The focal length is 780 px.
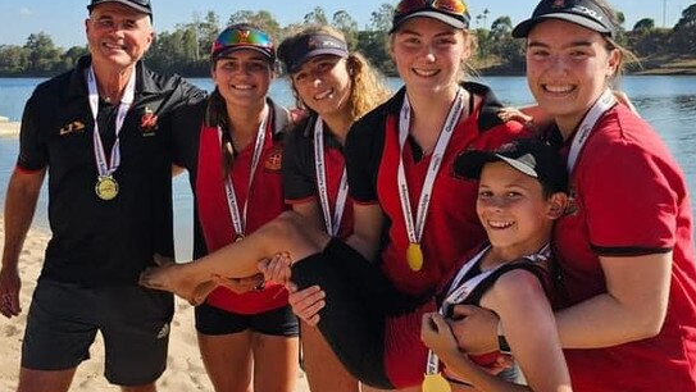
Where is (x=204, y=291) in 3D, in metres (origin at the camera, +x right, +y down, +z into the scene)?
(-0.68, 0.45, 3.67)

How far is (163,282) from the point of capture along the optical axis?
12.1 ft

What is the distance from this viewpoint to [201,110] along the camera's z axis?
380cm

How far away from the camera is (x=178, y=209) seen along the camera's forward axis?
14466 mm

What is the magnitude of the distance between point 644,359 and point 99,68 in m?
2.77

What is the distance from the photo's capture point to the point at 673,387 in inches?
91.3

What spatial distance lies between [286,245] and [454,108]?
37.3 inches

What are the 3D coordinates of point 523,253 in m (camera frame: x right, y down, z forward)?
(0.56, 0.18, 2.50)

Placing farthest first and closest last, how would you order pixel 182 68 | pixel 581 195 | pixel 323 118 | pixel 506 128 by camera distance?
1. pixel 182 68
2. pixel 323 118
3. pixel 506 128
4. pixel 581 195

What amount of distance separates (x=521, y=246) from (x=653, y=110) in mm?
32893

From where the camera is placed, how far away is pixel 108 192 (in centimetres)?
368

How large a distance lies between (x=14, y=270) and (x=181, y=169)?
100cm

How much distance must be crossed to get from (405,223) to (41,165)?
6.40 ft

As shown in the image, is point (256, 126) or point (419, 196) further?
point (256, 126)

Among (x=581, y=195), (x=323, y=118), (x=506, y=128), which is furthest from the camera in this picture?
(x=323, y=118)

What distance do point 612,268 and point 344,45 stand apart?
177 cm

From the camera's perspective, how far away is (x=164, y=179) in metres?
3.90

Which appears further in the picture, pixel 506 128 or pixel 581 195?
pixel 506 128

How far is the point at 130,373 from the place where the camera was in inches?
152

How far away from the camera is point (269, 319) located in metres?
3.78

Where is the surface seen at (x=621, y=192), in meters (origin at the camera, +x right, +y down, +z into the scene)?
(0.75, -0.01, 2.15)

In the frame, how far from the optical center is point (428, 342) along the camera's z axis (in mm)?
2545
